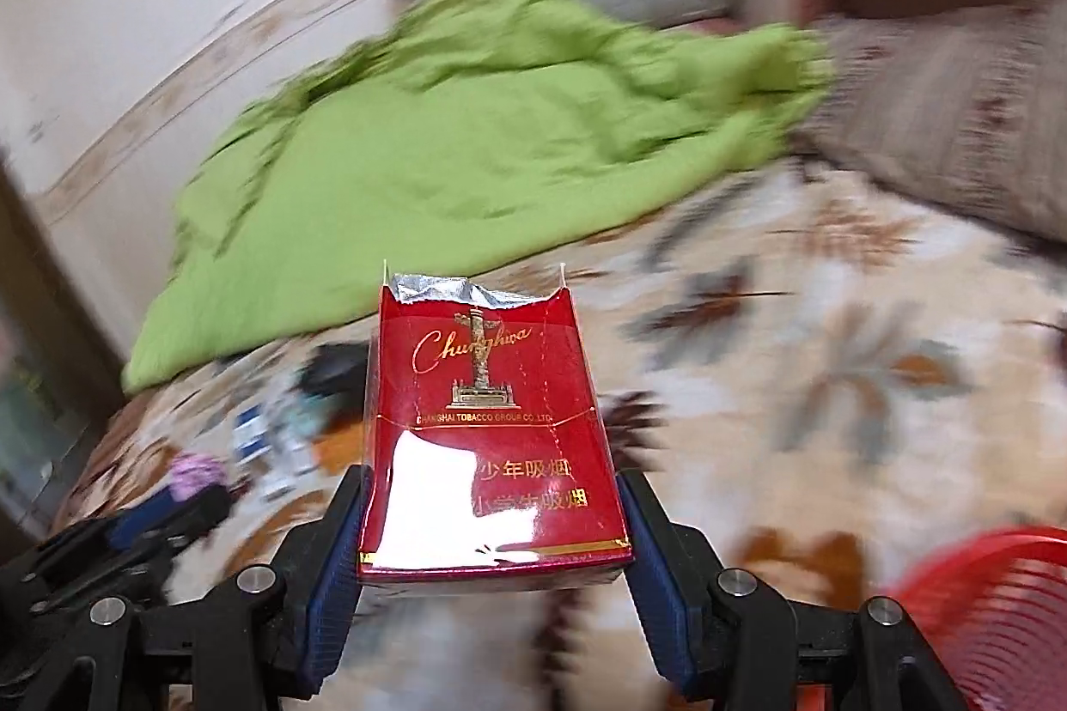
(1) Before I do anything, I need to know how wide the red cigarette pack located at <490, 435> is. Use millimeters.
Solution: Around 53 mm, I'd say.
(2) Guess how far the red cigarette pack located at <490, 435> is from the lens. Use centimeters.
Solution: It's roughly 11.5 cm from the lens.
